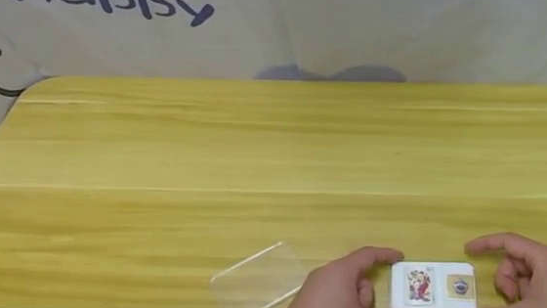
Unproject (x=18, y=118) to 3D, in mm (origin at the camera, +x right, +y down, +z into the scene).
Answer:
(-298, -47, 676)

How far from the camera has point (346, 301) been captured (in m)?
0.394

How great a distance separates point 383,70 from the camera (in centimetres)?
60.1

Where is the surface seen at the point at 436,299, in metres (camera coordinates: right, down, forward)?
(0.147, 0.148, 0.430)

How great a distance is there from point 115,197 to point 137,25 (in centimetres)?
21.3

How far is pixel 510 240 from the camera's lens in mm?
405

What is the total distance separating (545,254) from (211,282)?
1.003 feet

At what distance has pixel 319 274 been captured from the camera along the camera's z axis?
16.21 inches

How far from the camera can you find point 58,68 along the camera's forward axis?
0.693 m

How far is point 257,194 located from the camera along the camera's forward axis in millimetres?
542

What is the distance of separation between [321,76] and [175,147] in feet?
0.649

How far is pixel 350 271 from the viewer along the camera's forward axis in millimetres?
412

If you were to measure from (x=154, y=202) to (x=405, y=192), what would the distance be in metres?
0.265

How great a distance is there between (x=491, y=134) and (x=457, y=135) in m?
0.041

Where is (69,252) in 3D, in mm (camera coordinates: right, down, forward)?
(-192, 107, 539)

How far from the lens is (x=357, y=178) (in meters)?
0.533

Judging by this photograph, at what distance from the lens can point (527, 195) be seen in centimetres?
48.0
